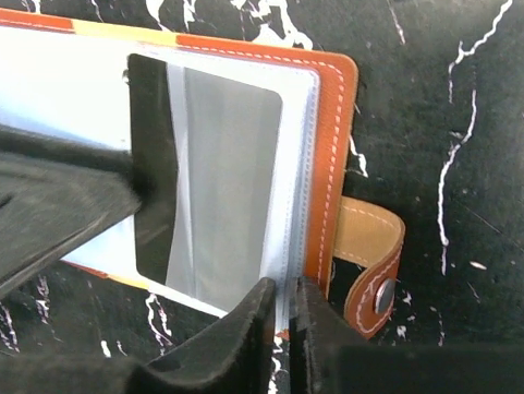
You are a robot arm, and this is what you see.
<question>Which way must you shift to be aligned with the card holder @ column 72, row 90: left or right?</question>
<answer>left</answer>
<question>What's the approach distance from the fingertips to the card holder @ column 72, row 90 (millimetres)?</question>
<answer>58</answer>
